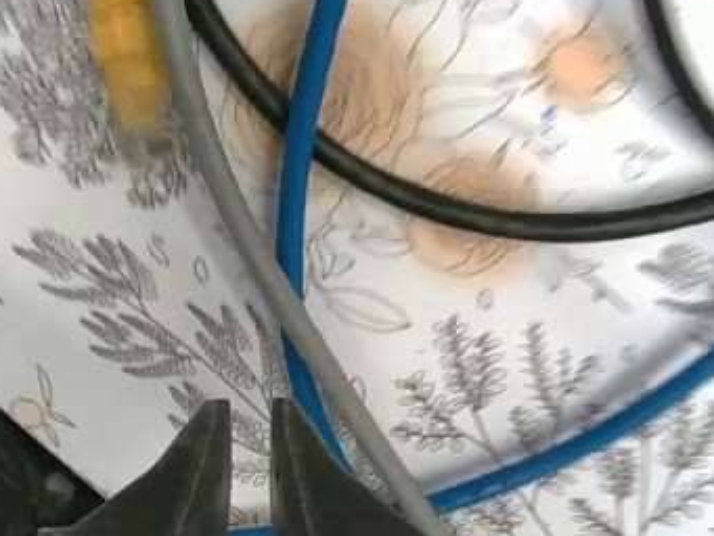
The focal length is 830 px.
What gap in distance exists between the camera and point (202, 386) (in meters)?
0.195

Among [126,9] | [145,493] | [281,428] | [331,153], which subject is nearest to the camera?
[145,493]

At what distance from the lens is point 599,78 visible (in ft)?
0.592

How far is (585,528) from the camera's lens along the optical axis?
0.215m

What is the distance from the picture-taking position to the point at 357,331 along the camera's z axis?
0.635ft

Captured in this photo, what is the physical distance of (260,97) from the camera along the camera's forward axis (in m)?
0.172

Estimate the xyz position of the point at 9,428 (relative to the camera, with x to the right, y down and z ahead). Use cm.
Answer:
(-8.8, 4.0, 19.7)

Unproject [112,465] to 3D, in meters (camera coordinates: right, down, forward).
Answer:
(-0.062, 0.050, 0.199)

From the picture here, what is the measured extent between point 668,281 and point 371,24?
8.9cm

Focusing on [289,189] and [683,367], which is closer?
[289,189]

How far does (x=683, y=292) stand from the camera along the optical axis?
0.197 metres

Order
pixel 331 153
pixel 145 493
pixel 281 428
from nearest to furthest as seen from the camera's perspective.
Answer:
pixel 145 493
pixel 281 428
pixel 331 153

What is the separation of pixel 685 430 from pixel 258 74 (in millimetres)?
133

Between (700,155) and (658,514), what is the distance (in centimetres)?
9.1

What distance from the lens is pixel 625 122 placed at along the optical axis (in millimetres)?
184

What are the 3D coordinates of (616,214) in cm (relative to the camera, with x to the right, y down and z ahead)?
(5.6, -1.1, 18.7)

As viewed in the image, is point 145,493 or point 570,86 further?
point 570,86

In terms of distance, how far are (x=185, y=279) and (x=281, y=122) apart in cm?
4.2

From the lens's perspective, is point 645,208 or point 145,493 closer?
point 145,493

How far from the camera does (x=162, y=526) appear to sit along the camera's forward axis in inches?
3.43

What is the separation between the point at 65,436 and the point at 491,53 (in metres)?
0.133

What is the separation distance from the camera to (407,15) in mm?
173

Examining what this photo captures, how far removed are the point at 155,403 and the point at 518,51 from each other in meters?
0.114
